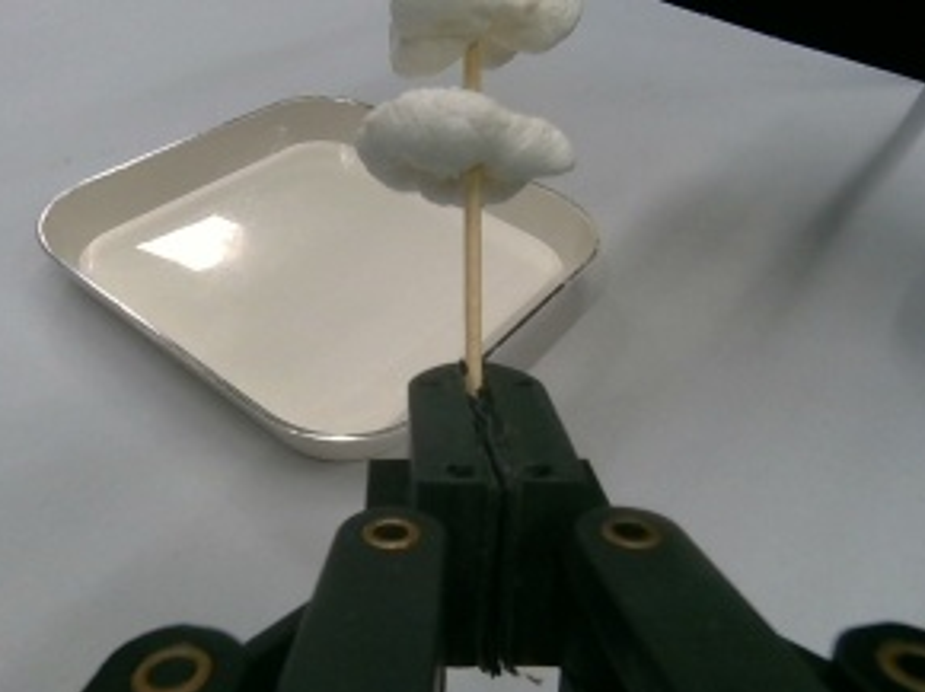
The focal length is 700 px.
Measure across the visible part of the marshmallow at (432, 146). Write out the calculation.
True size ≈ 3.5 cm
Edge pixels: (358, 146), (569, 146)
Size in the image = 569 - 358 = 211 px
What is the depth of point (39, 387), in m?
0.198
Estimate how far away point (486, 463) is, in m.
0.085
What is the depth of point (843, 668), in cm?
5.7
